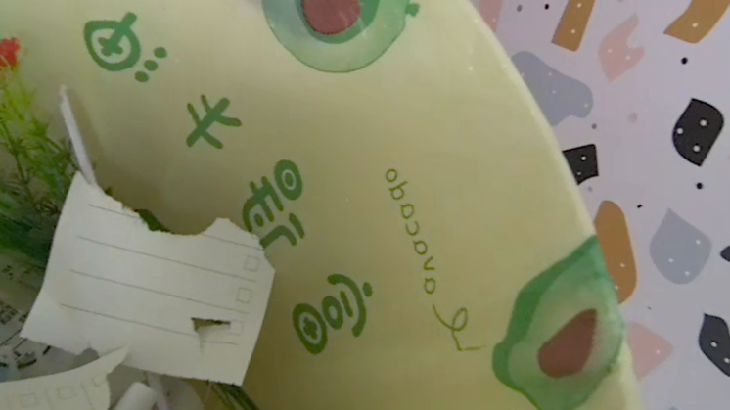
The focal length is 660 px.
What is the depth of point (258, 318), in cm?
21.1
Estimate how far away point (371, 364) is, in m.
0.20
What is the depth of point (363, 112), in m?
0.19
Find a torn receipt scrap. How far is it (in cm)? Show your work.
Location: (163, 294)
Endpoints: (50, 254), (261, 322)
Apparent span = sqrt((261 - 50)**2 + (322 - 254)**2) = 222 px
True span ~ 6.7 cm
Depth = focal length * true span / apparent span = 660 * 6.7 / 222 = 19.9 cm
